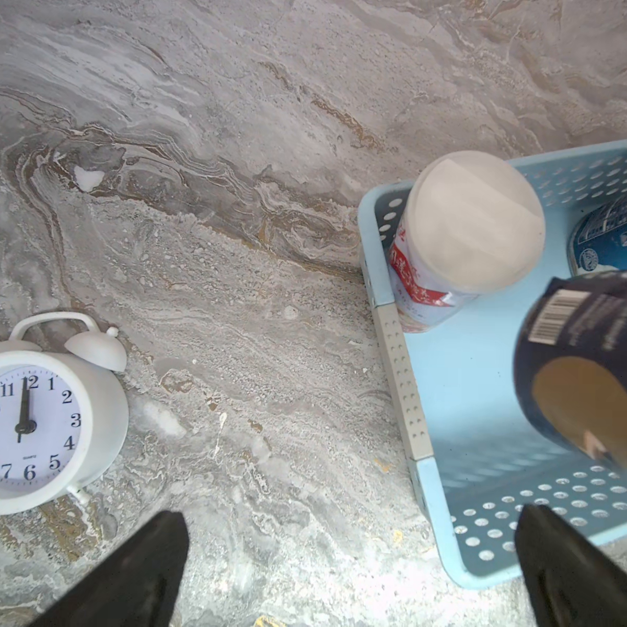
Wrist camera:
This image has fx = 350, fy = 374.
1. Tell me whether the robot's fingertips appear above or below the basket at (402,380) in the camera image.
In the camera image, the robot's fingertips are below the basket at (402,380).
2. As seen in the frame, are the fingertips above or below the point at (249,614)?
In the frame, the fingertips are above the point at (249,614).
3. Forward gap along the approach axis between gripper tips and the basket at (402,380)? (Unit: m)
Looking down the gripper's axis, the fingertips are behind the basket at (402,380) by 0.090 m.
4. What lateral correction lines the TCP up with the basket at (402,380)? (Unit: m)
The lateral shift required before the jaws line up with the basket at (402,380) is 0.026 m right.
